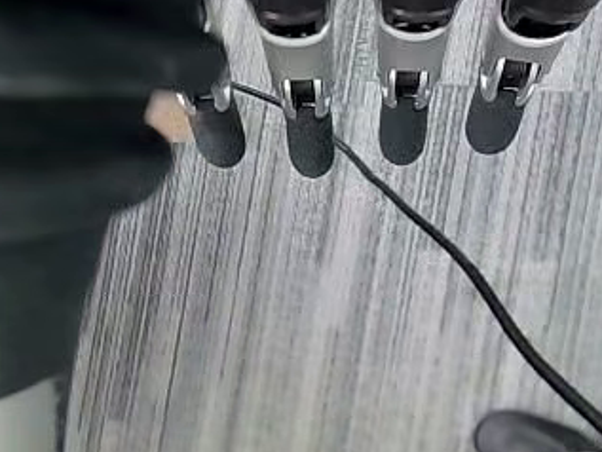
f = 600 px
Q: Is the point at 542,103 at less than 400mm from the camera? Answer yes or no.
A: No
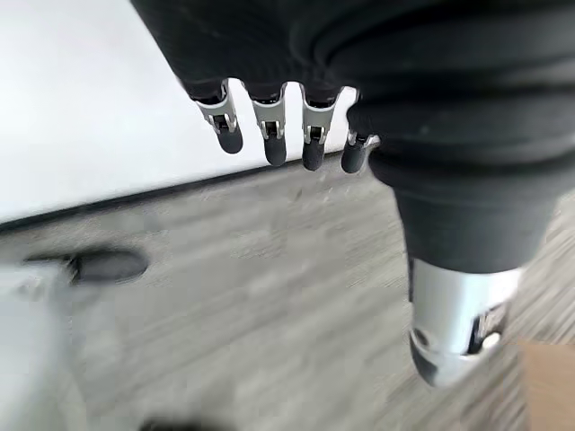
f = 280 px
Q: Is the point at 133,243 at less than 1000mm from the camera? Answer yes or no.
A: Yes
